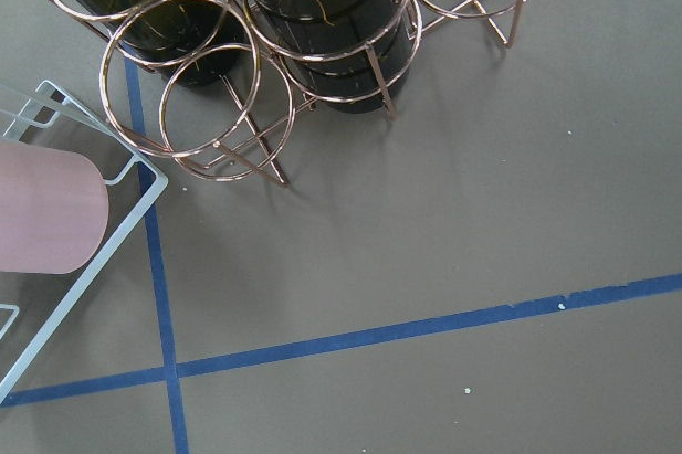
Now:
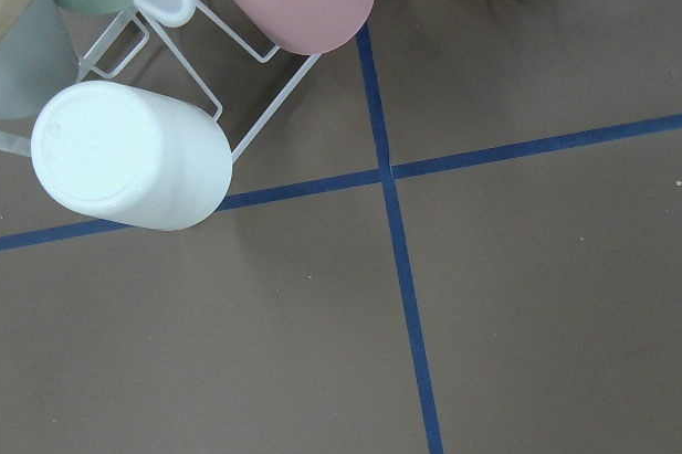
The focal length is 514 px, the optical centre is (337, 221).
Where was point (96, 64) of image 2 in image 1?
out of view
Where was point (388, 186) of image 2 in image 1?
[172, 385]
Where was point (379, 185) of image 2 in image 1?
[164, 383]
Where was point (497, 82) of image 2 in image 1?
[278, 277]
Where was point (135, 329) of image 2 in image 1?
out of view
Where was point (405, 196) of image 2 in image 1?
[188, 396]
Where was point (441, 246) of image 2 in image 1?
[222, 452]
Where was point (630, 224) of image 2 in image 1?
[416, 435]
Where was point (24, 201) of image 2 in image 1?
out of view
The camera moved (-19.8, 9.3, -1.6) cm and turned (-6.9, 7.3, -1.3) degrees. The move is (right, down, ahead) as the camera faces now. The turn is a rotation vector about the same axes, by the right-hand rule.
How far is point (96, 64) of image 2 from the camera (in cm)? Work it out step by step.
In image 1: out of view, so can't triangulate
Depth by eye: about 37.9 cm
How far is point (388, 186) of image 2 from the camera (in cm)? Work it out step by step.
In image 1: (172, 385)
Lens distortion: small
With the camera's turn undone = (172, 385) rotated by (6.9, -7.3, 1.3) degrees = (100, 321)
Parallax in x = 100 - 388 = -288 px
Pixels from centre = 100 - 337 = -237 px
Depth = (focal length * move right - pixels from centre * move ahead) / parallax = (514 * (-19.8) - (-237) * (-1.6)) / (-288) = (-10177.2 - 379.2) / (-288) = -10556.4 / (-288) = 36.7 cm
